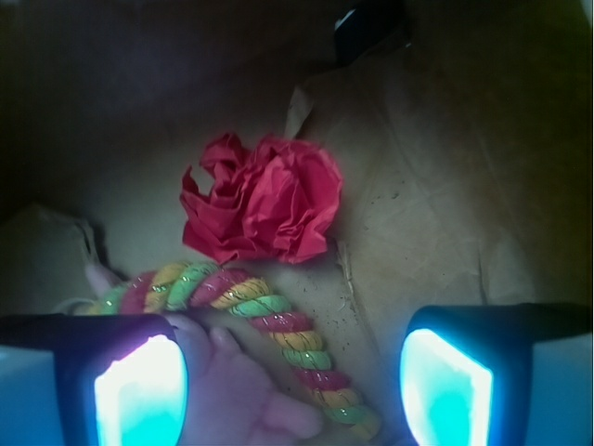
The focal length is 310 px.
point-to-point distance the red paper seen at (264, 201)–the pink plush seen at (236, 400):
71 millimetres
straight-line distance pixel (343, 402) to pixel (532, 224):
106 millimetres
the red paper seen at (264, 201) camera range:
102 millimetres
